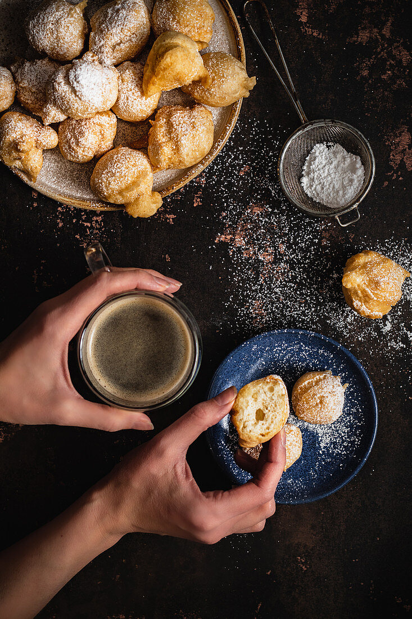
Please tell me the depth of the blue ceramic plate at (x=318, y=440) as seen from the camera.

around 0.384 metres

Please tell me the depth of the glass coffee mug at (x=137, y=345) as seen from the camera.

around 0.340 metres

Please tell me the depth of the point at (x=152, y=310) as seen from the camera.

around 0.345 metres

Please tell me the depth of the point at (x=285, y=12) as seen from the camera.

around 0.376 metres

